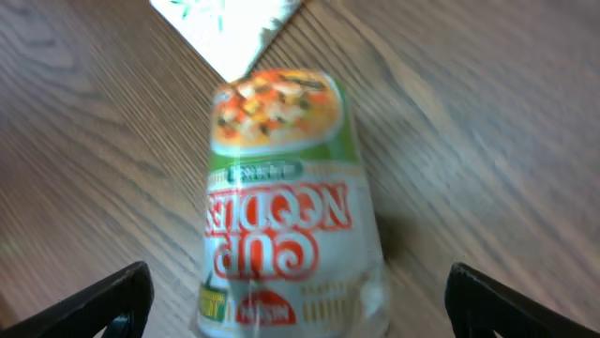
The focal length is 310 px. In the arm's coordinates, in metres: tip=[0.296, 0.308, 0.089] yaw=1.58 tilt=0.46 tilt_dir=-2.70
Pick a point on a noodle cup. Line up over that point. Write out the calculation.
Noodle cup: at (281, 197)
Spot straight below the gripper: (303, 266)
Offset right in the picture ~ -0.009 m
Offset up in the picture ~ 0.023 m
Picture right, in the arm's axes = (cos(yaw), sin(yaw)) = (cos(1.58), sin(1.58)) = (-0.009, 1.000)
Picture up, in the arm's axes = (-sin(yaw), cos(yaw)) = (-1.000, -0.009)
Move = offset right * picture right + offset up * picture up = -0.009 * (-0.009, 1.000) + 0.023 * (-1.000, -0.009) = (-0.023, -0.009) m
Goal = tip + move = (0.296, 0.308) + (-0.023, -0.009) = (0.273, 0.299) m
Length of the move = sqrt((-0.023)**2 + (-0.009)**2) = 0.025 m
Lined up already (within 0.02 m)? 0.025 >= 0.02, so no
